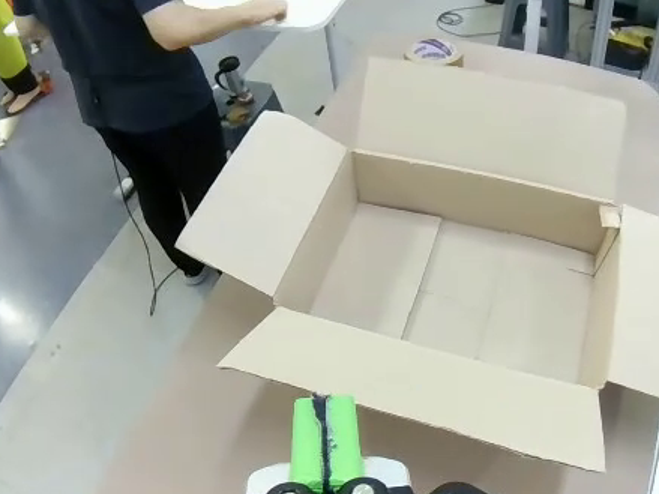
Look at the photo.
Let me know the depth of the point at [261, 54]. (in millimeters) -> From the viewpoint of this photo, the point at [261, 54] is 2749 mm away.
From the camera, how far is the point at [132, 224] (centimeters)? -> The point at [132, 224] is at a depth of 205.6 cm.
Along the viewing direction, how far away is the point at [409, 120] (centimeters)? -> The point at [409, 120] sits 68.9 cm from the camera.
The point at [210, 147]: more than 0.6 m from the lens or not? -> yes
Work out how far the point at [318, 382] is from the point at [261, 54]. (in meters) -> The actual distance between the point at [318, 382] and the point at [261, 54] is close to 2.597 m.
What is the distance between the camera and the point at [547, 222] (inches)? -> Measured from the camera, the point at [547, 222] is 26.5 in away.
